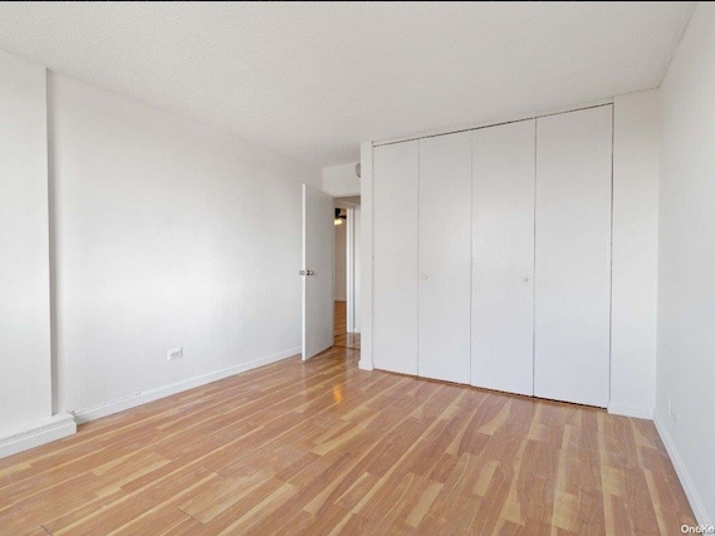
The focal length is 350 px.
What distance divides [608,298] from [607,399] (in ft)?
2.49

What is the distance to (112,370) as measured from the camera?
251cm

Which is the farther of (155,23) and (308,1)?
(155,23)

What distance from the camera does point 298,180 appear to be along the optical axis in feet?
14.0

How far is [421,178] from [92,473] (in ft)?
10.5

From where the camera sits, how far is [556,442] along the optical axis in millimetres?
2188

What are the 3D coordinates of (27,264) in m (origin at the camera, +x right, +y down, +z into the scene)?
(-1.46, -0.02, 1.52)

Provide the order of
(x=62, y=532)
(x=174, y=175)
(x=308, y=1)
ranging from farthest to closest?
(x=174, y=175) → (x=62, y=532) → (x=308, y=1)

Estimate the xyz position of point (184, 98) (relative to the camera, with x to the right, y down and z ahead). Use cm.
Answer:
(-129, -126, 257)

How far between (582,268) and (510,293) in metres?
0.55

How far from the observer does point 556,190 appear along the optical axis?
2.80m

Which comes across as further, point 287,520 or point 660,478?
point 660,478

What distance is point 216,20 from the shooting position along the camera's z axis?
152 centimetres

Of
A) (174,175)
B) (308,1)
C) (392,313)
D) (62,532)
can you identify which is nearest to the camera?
(308,1)

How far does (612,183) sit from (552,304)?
3.24 ft

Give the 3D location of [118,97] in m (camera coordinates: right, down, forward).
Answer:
(-1.74, -1.24, 2.51)

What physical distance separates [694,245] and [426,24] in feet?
4.82

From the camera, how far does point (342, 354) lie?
4223mm

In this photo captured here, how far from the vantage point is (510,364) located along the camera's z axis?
118 inches

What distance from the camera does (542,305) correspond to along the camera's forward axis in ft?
9.40

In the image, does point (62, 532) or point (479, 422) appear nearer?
point (62, 532)

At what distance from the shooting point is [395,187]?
3.52m

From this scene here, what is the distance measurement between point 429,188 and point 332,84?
139 centimetres
